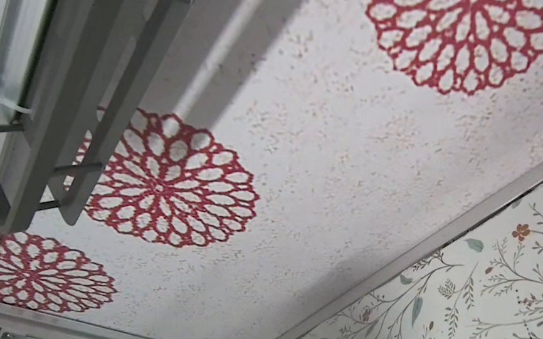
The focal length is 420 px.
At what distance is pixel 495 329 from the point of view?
0.339m

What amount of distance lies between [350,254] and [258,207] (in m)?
0.142

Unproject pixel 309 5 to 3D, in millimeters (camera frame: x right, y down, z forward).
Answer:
(34, -120, 355)

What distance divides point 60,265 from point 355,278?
0.394m

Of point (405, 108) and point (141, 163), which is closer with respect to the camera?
point (405, 108)

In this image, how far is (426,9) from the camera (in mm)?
335

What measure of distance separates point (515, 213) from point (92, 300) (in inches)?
24.55

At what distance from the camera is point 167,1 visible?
0.264m

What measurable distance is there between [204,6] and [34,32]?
114mm

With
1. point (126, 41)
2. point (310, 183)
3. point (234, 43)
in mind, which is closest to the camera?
point (126, 41)

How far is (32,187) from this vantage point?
331 millimetres

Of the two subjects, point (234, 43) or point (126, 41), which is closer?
point (126, 41)

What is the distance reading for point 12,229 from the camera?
0.366 meters

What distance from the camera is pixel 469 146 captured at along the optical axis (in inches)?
16.28

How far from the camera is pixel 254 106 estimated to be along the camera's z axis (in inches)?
16.96

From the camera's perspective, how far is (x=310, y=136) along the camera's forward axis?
444mm

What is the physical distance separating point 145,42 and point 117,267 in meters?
0.438

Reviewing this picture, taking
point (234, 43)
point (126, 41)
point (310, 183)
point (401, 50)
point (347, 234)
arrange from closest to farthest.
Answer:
point (126, 41), point (401, 50), point (234, 43), point (310, 183), point (347, 234)

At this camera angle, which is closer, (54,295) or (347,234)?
(347,234)

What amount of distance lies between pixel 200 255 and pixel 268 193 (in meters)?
0.157

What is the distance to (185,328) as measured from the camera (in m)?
0.761

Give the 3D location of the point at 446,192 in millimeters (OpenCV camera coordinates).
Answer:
(204, 23, 460)

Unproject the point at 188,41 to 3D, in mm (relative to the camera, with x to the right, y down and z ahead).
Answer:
(-60, -96, 398)
